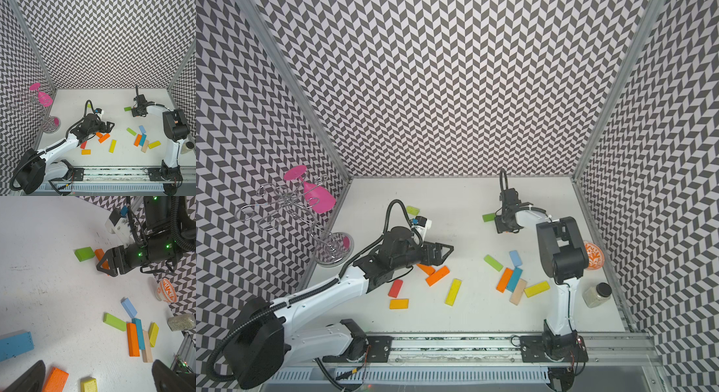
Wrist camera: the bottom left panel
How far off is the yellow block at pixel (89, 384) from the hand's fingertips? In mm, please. My estimate: 152 mm.
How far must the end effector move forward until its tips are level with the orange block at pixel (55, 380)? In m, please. About 0.044 m.
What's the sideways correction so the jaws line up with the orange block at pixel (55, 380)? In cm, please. Best guess: 6.6 cm to the left.
